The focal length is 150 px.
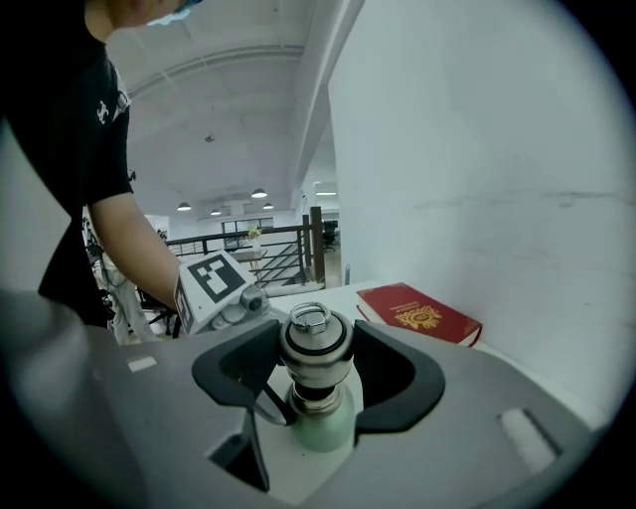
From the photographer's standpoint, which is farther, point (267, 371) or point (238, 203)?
point (238, 203)

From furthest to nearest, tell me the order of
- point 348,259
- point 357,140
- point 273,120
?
point 273,120 > point 348,259 > point 357,140

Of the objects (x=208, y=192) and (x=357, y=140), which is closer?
(x=357, y=140)

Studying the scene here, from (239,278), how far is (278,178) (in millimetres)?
5165

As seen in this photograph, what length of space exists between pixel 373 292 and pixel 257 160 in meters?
4.604

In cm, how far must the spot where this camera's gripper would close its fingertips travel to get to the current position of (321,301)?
40.0

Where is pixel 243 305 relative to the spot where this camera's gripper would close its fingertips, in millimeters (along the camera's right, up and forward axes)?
(-75, -9, 42)

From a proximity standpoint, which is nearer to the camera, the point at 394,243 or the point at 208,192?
the point at 394,243

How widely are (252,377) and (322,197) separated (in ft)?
15.879

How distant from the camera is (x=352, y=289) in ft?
1.812

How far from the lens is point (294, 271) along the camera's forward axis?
118.79 inches

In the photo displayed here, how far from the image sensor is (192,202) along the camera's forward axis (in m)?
4.499

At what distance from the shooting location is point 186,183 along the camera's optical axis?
356.3 centimetres

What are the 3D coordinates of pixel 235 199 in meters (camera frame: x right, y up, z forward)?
(-3.081, 1.845, 4.938)

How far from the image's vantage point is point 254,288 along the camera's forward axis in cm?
16.4

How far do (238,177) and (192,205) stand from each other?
92.52 inches

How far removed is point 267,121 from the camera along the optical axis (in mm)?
2601

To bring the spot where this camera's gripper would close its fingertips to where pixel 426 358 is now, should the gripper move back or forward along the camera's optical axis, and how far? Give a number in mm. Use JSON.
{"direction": "back", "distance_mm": 54}

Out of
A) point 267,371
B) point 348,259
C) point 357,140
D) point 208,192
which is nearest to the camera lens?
point 267,371

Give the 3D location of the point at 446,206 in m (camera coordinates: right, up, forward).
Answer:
(0.297, 0.100, 0.278)

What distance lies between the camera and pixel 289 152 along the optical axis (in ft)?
11.986

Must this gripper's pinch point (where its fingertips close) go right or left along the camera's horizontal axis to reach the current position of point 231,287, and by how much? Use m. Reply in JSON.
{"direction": "left", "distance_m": 0.087}

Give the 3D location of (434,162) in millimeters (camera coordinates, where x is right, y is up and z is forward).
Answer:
(284, 213, 281)

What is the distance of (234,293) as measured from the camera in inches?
5.60

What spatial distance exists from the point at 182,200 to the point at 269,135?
403.5cm

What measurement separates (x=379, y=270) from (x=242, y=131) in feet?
12.992

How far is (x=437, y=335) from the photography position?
20.6cm
